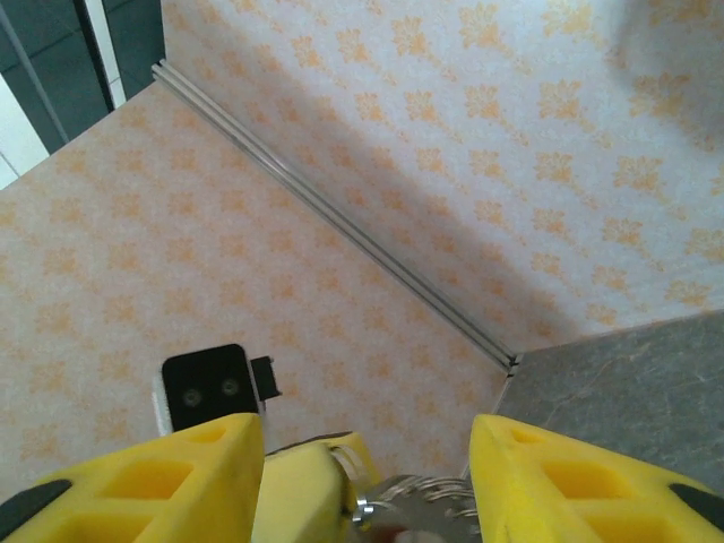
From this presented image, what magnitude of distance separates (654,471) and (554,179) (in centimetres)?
56.5

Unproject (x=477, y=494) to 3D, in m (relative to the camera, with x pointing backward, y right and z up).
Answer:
(-0.089, 0.023, -0.046)

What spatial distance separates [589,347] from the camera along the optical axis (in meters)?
0.73

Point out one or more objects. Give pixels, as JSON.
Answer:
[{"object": "keyring", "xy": [421, 491]}]

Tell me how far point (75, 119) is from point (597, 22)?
3.03 metres

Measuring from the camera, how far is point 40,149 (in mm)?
2435

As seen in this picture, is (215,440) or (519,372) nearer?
(215,440)

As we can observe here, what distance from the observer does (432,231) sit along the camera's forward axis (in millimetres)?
808

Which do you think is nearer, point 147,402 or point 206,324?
point 147,402

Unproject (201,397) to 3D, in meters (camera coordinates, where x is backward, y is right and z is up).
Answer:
(-0.206, -0.077, -0.061)

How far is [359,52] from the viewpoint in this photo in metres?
0.60

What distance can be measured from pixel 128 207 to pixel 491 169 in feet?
2.08

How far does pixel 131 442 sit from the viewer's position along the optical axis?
2.283 ft

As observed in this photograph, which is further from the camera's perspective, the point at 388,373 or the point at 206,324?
the point at 388,373

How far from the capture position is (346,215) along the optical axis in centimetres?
92.1

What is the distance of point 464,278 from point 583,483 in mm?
806

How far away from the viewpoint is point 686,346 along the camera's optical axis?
0.57m

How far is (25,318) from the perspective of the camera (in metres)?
0.70
